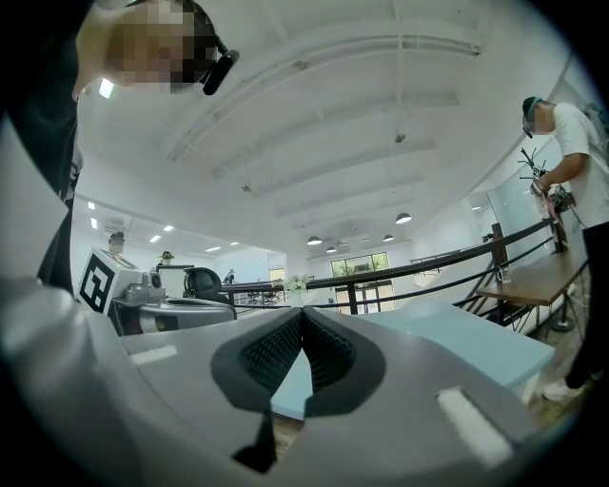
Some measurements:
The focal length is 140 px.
Estimate depth: the point at (193, 180).
Answer: Somewhere near 2.76 m.
From this vantage point, how far off is the point at (334, 168)?
Answer: 3.62 m.
depth check: the point at (259, 195) vs the point at (226, 197), which is farther
Answer: The point at (259, 195), I'd say.
What's the distance from my viewpoint to the point at (333, 140)?
Answer: Roughly 2.82 m from the viewpoint.
Can you measure the point at (334, 168) to the point at (334, 166)?
Answer: Roughly 0.05 m in a straight line.
At what distance from the camera does the point at (334, 166) appear?
Answer: Approximately 3.61 m.
